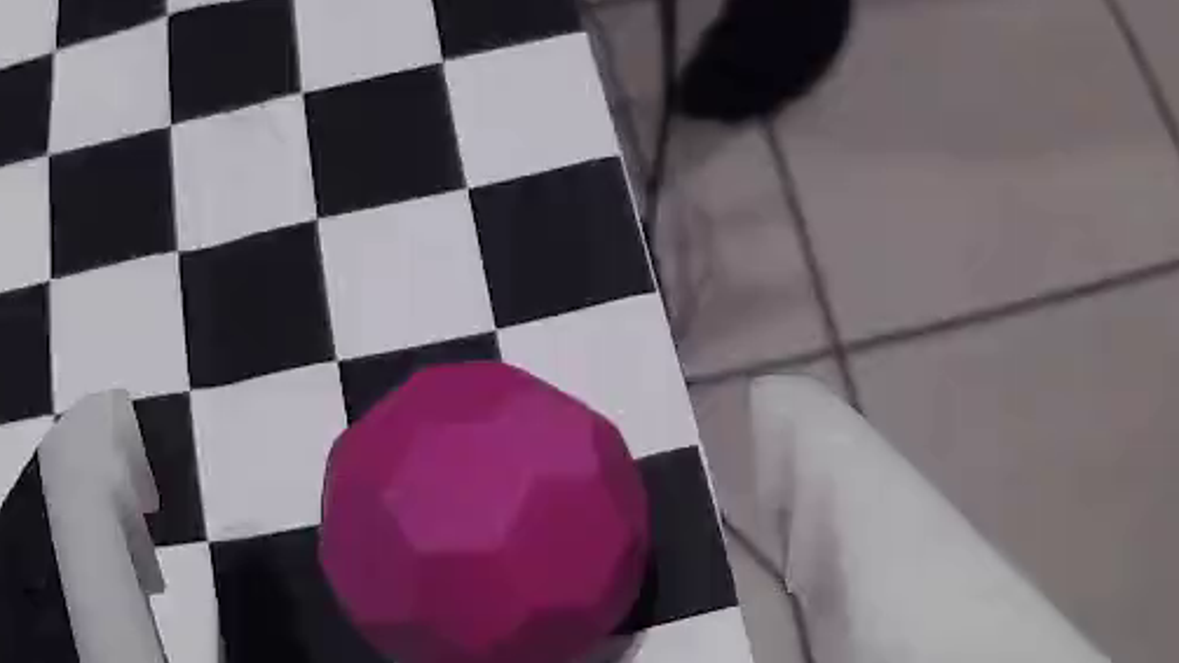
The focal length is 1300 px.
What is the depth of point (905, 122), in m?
0.997
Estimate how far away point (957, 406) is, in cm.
88.3
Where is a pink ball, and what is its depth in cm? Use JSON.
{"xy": [484, 530], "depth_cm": 11.3}
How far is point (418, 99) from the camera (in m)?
0.173
